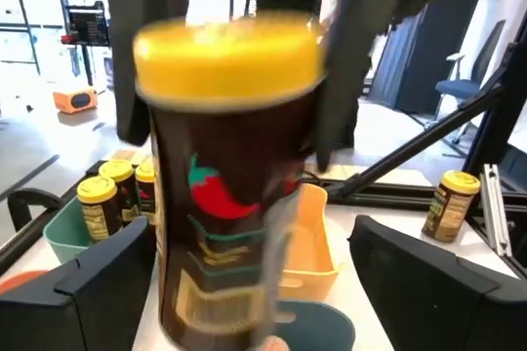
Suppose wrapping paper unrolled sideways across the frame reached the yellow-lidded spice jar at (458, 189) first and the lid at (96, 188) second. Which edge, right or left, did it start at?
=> Right
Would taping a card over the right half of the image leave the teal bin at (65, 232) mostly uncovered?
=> Yes
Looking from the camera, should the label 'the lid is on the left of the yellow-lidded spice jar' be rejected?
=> No
